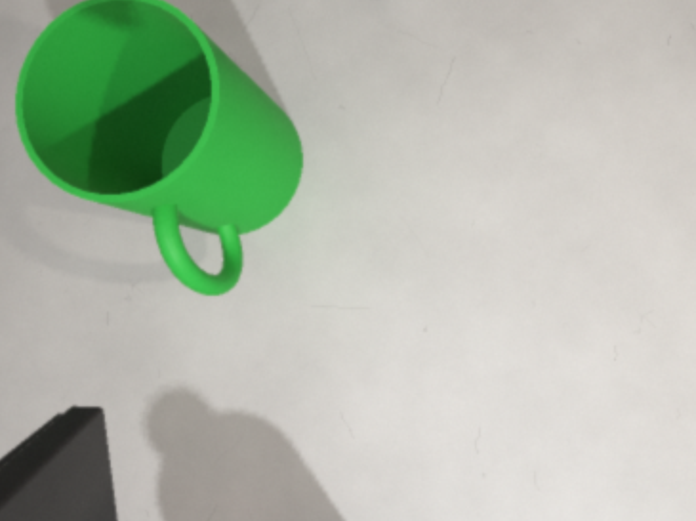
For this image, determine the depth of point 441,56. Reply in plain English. Its depth is about 34.2 centimeters.
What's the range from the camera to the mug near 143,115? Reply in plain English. 34.1 centimeters.
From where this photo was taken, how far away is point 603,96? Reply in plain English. The camera is 32.1 centimeters from point 603,96.
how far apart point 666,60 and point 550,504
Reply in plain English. Around 24.1 centimeters.
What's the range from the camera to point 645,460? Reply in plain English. Around 30.4 centimeters.
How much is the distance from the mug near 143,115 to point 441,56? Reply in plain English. About 16.1 centimeters, straight-line.
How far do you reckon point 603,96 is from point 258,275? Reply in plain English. Around 21.1 centimeters.
